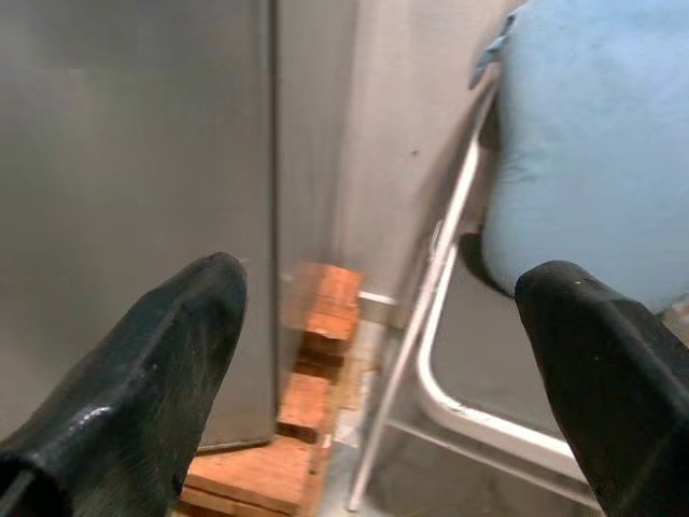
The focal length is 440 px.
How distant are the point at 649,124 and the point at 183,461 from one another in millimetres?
624

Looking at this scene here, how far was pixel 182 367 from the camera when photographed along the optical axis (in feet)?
0.224

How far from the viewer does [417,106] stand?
2.509ft

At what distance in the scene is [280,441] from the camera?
0.671m

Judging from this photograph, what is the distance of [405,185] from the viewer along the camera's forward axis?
2.835 ft

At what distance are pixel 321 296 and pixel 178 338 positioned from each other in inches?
33.01

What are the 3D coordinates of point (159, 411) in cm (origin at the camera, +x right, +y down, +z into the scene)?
(-2.7, 2.3, 6.3)

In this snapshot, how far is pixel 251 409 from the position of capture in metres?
0.574

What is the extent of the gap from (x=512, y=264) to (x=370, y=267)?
0.428 meters

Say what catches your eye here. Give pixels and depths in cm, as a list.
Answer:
- bricks [318, 366]: 90.0 cm

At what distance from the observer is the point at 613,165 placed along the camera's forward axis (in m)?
0.542

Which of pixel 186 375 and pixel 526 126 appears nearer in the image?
pixel 186 375

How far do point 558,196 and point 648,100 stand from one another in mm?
144

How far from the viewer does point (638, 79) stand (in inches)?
20.17

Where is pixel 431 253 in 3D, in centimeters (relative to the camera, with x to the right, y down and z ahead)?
(13.8, 0.0, 69.4)

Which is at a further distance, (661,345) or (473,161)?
(473,161)

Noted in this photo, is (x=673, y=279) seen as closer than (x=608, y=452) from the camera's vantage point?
No

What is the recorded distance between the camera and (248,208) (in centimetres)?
34.4
